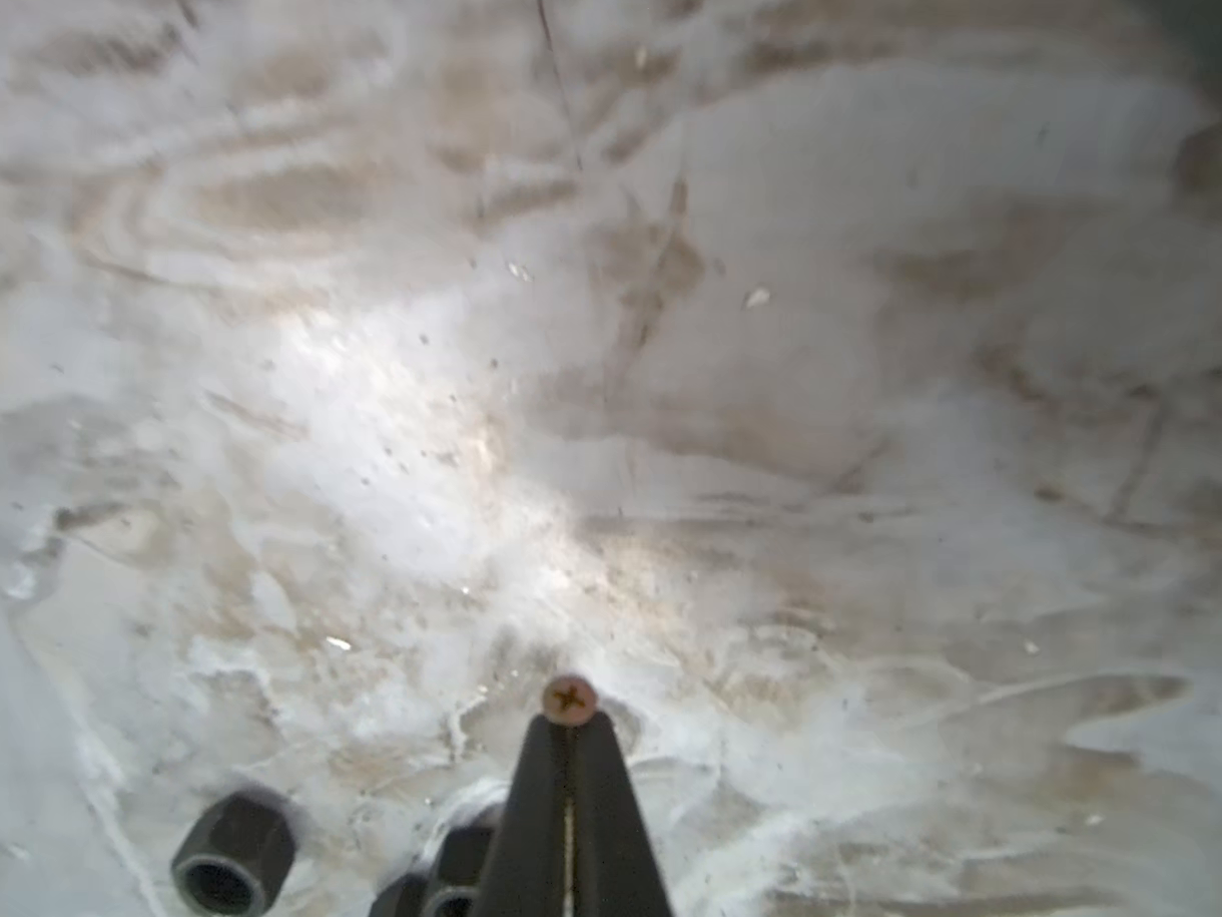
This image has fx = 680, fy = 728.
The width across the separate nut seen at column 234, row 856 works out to 2.2 centimetres.
